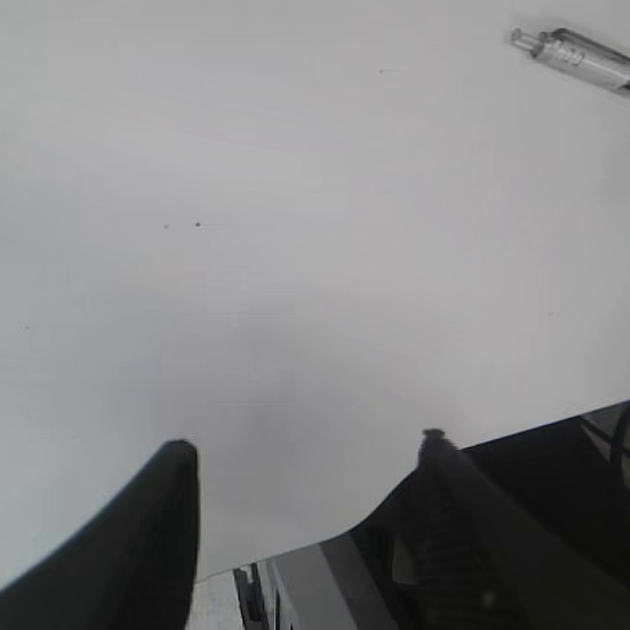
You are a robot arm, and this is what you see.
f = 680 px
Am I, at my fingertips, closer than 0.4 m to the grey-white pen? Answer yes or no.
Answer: Yes.
